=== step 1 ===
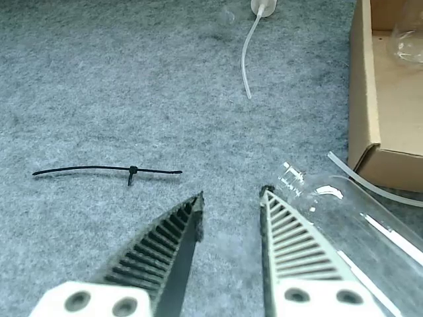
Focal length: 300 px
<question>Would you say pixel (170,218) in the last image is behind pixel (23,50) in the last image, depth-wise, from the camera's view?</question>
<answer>nope</answer>
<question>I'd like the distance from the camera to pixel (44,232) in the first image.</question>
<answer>19.4 cm</answer>
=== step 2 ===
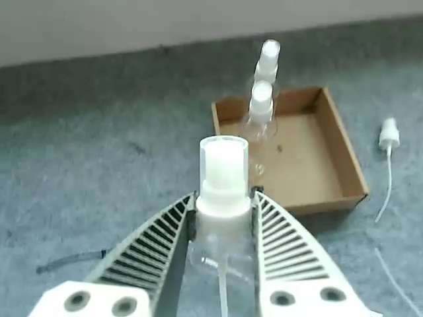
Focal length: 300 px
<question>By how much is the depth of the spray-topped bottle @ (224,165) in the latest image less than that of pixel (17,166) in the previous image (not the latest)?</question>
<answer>11.0 cm</answer>
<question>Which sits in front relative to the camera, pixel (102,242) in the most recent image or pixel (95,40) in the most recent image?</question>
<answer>pixel (102,242) in the most recent image</answer>
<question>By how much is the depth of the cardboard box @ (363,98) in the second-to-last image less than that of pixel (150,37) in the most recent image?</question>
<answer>31.2 cm</answer>
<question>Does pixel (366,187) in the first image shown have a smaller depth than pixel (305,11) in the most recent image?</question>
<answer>yep</answer>
